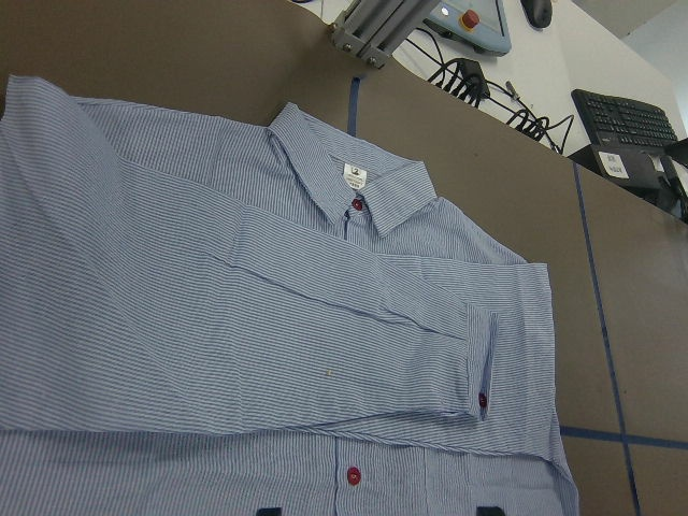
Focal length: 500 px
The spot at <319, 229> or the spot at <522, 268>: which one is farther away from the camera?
The spot at <522, 268> sits farther back.
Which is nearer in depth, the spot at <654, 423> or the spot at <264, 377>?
Looks like the spot at <264, 377>.
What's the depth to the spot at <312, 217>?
Roughly 44.9 centimetres from the viewpoint.
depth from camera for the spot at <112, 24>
Approximately 40.8 centimetres.
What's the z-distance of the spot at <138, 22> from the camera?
Maybe 42.2 centimetres.
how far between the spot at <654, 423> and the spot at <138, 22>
My estimate is 73.7 centimetres.
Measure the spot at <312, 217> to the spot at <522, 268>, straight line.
They're about 28.0 centimetres apart.
